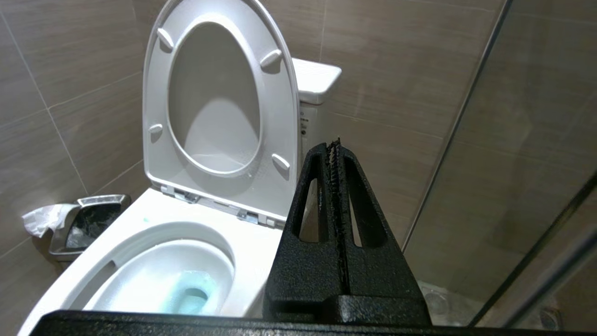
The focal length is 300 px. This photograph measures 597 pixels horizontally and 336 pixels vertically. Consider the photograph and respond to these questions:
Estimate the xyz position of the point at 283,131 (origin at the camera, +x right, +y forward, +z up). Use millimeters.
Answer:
(-32, 581, 74)

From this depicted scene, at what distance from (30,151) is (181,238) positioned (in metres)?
0.449

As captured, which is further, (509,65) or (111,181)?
(111,181)

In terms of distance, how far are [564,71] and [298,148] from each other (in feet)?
1.845

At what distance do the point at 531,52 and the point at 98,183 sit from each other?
1.202 metres

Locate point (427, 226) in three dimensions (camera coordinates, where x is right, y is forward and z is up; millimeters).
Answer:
(379, 897, -169)

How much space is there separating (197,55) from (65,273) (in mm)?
494

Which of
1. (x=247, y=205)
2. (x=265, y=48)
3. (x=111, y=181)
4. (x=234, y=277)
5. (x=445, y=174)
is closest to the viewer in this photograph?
(x=265, y=48)

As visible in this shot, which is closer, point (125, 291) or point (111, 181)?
point (125, 291)

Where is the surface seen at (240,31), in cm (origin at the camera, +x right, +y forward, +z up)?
(-10.4, 52.4, 24.1)

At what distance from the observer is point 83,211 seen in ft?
2.827

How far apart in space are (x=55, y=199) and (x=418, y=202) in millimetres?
1047

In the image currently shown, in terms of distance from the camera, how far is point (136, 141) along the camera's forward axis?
1.057 m

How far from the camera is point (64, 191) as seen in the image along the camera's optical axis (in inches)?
33.93

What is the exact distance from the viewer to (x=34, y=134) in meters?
0.753

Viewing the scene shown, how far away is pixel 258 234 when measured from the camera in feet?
2.239

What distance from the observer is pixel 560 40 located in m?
0.581

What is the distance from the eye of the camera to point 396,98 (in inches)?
29.70

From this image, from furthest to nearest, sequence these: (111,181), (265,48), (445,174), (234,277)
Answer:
(111,181) > (445,174) > (234,277) > (265,48)

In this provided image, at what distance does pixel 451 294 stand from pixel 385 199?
1.404 feet

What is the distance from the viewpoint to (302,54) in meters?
0.781

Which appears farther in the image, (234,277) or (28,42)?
(28,42)

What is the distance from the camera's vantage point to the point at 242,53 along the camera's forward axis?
21.73 inches
